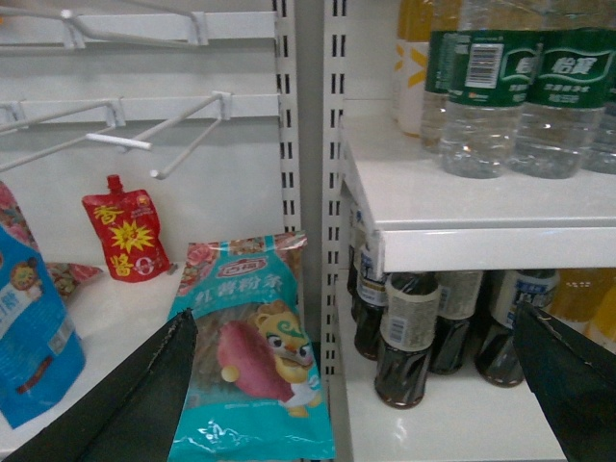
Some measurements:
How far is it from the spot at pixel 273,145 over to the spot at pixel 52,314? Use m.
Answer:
Approximately 0.369 meters
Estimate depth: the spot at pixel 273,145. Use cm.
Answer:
Approximately 60.3 centimeters
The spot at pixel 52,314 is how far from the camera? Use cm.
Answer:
Approximately 44.2 centimeters
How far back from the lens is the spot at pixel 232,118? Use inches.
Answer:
Approximately 22.6 inches
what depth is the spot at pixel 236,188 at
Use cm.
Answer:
Approximately 63.2 centimeters
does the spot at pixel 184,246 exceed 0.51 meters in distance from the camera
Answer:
Yes
